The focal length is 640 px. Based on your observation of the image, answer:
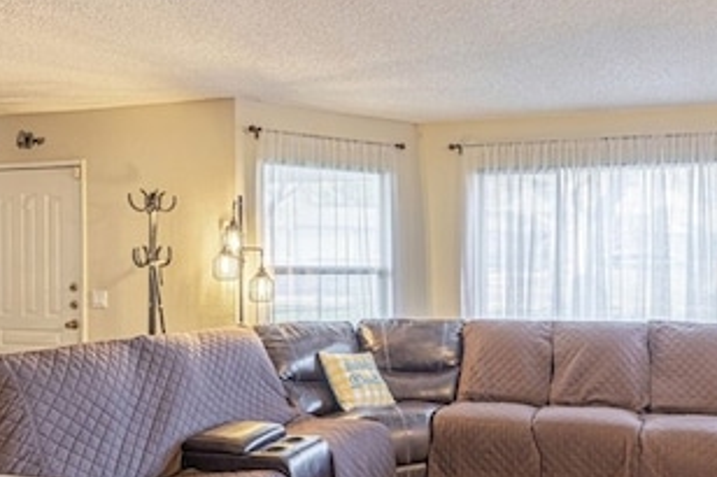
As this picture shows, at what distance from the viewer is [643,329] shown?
3.84 m

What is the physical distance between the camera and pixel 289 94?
14.7 ft

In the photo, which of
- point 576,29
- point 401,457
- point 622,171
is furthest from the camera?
point 622,171

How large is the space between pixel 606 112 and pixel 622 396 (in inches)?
82.5

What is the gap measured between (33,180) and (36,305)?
3.04ft

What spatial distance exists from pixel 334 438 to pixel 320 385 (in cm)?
82

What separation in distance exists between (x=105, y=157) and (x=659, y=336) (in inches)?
160

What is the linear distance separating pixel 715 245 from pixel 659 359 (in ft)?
3.30

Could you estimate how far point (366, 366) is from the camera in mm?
4094

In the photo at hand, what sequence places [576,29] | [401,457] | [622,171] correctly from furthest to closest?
[622,171] > [401,457] > [576,29]

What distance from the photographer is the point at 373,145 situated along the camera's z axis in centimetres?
499

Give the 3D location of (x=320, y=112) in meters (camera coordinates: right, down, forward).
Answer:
(-0.23, -0.91, 4.90)

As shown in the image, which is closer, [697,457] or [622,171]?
[697,457]

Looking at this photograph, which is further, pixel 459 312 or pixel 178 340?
pixel 459 312

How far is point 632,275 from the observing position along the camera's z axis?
4320mm

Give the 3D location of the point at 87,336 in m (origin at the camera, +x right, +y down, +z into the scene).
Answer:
(-1.87, 0.72, 5.00)

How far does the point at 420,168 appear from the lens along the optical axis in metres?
5.16

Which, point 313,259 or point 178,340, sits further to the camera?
point 313,259

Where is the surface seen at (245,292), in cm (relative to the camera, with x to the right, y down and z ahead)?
(-73, 38, 460)

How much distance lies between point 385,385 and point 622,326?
1592 millimetres

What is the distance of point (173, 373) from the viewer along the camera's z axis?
3032 mm

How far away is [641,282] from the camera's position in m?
4.28

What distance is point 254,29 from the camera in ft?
10.7
